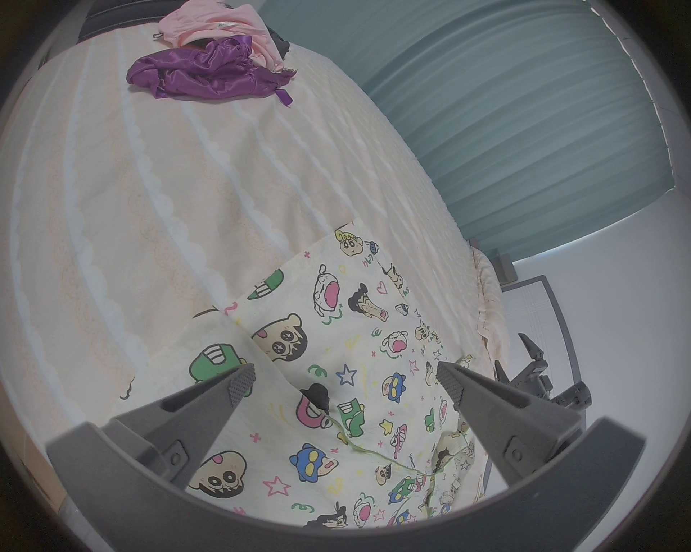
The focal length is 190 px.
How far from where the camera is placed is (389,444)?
7.27 inches

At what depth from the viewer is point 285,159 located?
0.228 metres

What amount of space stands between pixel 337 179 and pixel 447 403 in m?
0.483

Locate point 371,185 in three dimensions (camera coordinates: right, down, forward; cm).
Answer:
(5.5, -18.7, 36.4)

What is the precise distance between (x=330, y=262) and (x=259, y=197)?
109 mm

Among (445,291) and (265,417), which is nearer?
(265,417)

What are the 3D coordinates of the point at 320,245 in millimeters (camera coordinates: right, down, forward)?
(-27, -35, 212)

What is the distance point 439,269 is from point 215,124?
0.573 metres

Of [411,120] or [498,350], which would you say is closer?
[498,350]

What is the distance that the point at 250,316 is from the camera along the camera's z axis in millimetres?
139

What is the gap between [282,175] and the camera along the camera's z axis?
0.707 ft

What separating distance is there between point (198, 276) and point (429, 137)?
1.490m

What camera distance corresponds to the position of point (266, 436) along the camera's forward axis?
11.4 centimetres

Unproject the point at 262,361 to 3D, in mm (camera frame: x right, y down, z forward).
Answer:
(-58, 61, 118)

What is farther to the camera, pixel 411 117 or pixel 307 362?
pixel 411 117

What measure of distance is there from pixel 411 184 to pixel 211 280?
66.6cm

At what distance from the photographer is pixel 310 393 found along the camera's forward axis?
15.1 cm

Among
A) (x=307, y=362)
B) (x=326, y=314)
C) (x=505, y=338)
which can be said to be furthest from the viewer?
(x=505, y=338)

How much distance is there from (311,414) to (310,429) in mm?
16

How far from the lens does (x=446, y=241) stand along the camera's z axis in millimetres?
674

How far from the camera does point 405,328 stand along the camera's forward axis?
0.922ft

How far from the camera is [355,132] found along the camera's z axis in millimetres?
425

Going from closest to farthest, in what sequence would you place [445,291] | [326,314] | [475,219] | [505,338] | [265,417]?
1. [265,417]
2. [326,314]
3. [445,291]
4. [505,338]
5. [475,219]
